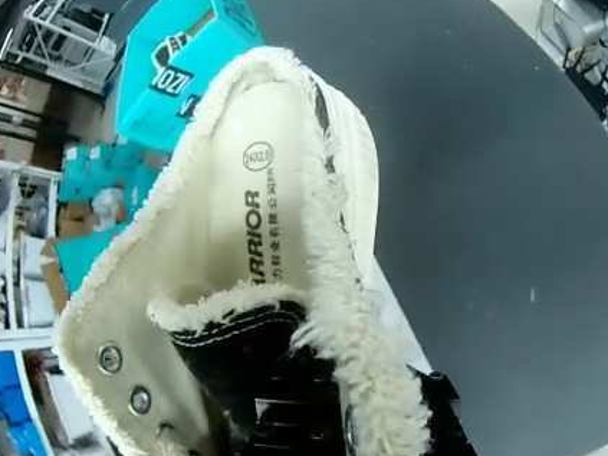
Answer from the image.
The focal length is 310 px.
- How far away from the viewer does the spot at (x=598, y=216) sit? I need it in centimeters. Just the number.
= 22.5
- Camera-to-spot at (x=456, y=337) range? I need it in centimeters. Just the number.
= 30.0
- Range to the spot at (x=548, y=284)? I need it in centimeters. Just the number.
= 25.2
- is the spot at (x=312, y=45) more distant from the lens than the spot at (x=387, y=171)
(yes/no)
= yes
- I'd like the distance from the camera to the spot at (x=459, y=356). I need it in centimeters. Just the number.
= 29.5
